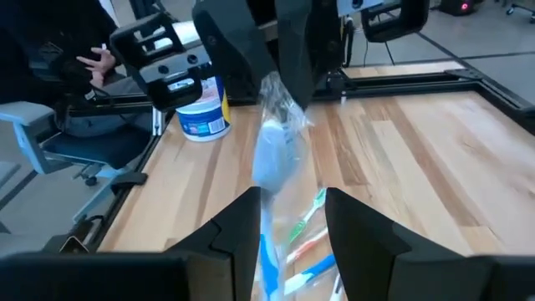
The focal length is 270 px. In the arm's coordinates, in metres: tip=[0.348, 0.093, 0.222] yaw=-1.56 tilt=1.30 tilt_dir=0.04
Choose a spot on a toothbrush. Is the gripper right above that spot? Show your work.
Toothbrush: at (299, 227)
Where the gripper would land: below the image
Offset right in the image ≈ 0.012 m
Offset up in the image ≈ 0.164 m
Image right, in the arm's axes = (cos(yaw), sin(yaw)) = (cos(-1.56), sin(-1.56)) = (0.011, -1.000)
Image up, in the arm's axes = (-sin(yaw), cos(yaw)) = (1.000, 0.011)
Move = offset right × image right + offset up × image up = 0.012 × (0.011, -1.000) + 0.164 × (1.000, 0.011) = (0.164, -0.010) m
Goal = tip + move = (0.348, 0.093) + (0.164, -0.010) = (0.512, 0.083) m
Length of the move = √(0.164² + (-0.010)²) = 0.164 m
Lined up (within 0.02 m)? 0.164 ≥ 0.02, so no
